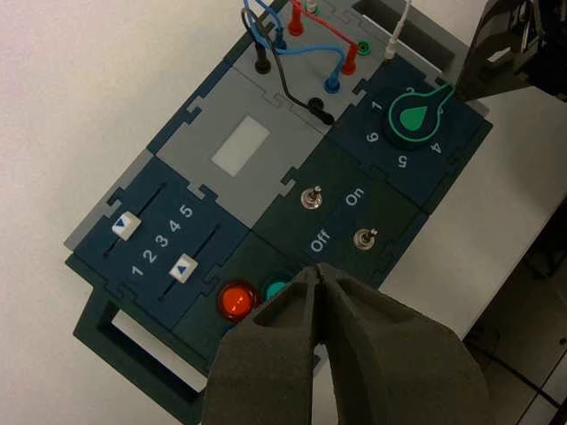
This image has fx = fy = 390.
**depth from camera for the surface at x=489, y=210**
About 403 mm

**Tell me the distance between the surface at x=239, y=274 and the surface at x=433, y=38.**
About 267 mm

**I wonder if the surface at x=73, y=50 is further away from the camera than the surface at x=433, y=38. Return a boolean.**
True

